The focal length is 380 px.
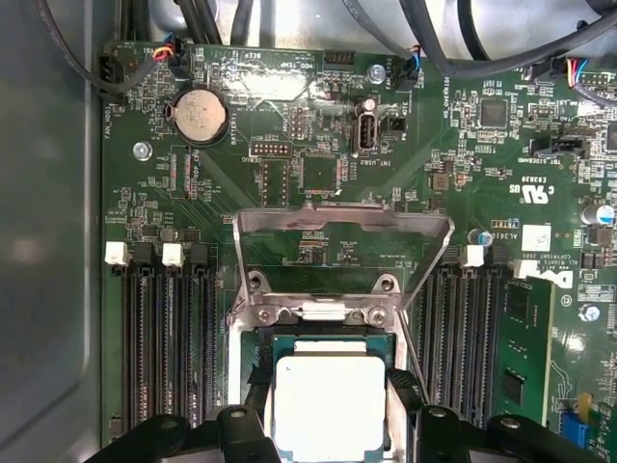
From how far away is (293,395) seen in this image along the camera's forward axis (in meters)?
0.148

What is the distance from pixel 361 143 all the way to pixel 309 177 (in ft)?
0.082

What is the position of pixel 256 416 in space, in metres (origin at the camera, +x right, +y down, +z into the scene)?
(-0.014, 0.051, 0.109)

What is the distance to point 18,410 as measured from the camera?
0.370ft

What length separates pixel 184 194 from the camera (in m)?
0.157

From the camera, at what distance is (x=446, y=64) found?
14.0cm

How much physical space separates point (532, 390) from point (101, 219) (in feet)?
0.594

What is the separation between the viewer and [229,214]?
0.159m

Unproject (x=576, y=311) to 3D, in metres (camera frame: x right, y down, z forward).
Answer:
(0.122, 0.033, 0.170)

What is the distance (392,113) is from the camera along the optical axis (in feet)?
0.528

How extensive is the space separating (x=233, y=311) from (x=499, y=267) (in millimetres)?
111

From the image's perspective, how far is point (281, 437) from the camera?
0.149m

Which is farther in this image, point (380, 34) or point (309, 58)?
point (309, 58)

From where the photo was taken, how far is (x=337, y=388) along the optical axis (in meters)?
0.148

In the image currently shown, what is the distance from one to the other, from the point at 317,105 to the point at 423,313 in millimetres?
99

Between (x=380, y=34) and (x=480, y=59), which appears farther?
(x=480, y=59)

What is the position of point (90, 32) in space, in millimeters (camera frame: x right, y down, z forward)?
(-83, -78, 144)

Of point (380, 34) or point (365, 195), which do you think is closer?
point (380, 34)

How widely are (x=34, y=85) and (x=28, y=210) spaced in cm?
3.8

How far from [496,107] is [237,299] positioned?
0.137 metres

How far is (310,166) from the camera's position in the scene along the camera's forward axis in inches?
6.29
